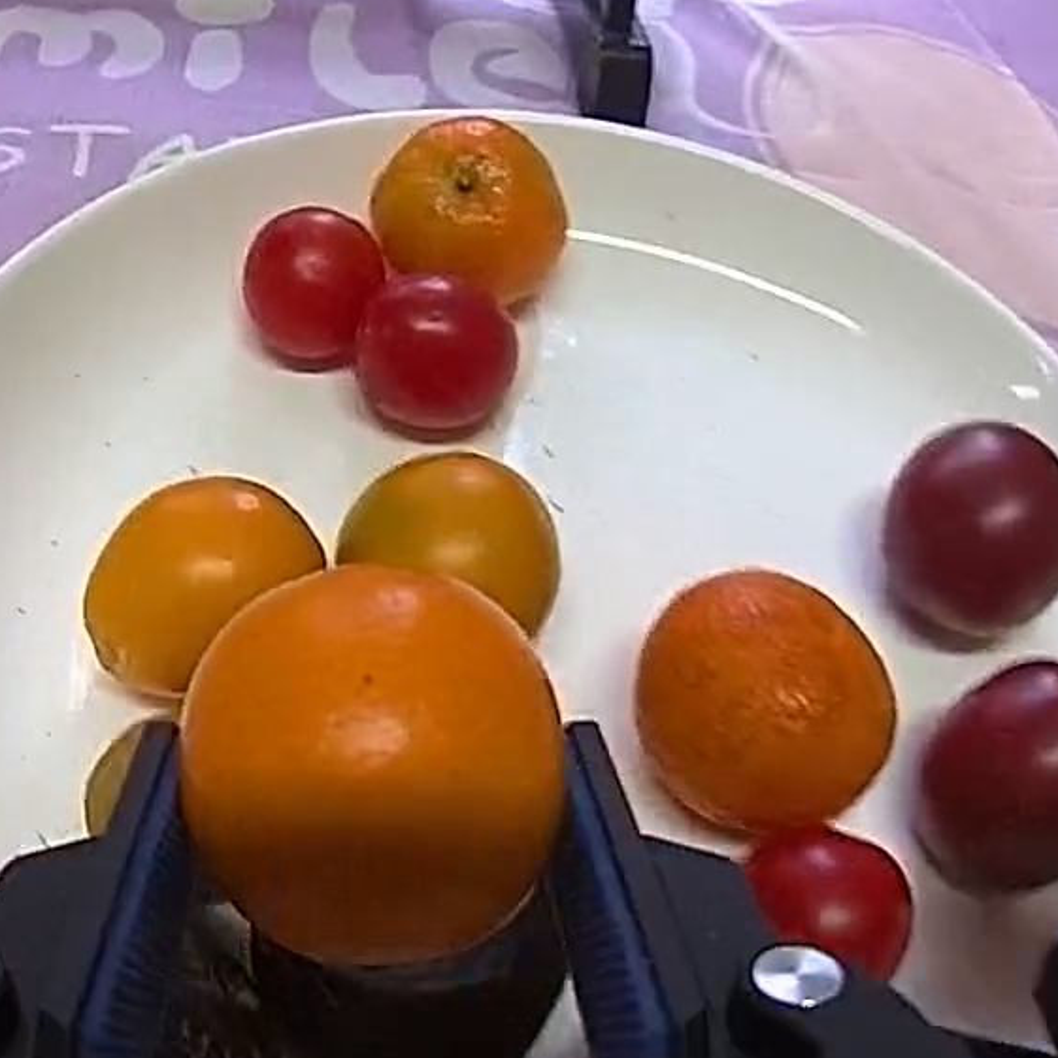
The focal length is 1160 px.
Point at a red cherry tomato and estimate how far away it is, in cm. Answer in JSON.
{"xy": [440, 342], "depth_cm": 22.1}
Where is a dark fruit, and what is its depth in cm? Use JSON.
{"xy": [985, 519], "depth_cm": 19.1}
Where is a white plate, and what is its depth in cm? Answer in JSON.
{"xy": [734, 359], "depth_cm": 25.8}
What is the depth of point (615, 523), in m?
0.226
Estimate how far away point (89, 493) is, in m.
0.214
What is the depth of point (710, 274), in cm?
26.7
